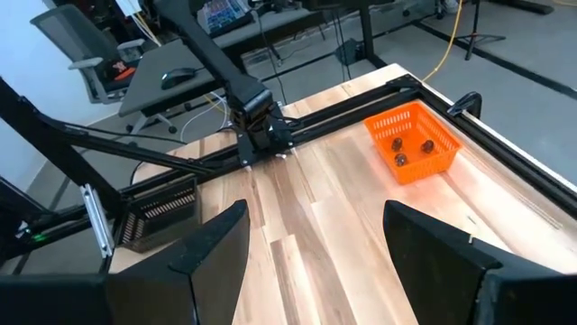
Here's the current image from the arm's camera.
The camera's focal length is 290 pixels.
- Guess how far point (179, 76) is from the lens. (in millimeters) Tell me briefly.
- About 951 millimeters.
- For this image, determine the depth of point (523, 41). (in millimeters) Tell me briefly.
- 2176 millimeters or so.
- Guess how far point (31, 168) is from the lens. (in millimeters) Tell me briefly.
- Approximately 2563 millimeters.
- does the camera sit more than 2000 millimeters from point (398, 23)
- Yep
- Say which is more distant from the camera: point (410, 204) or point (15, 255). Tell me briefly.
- It's point (15, 255).
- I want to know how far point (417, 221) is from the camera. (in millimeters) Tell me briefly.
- 84 millimeters, roughly.
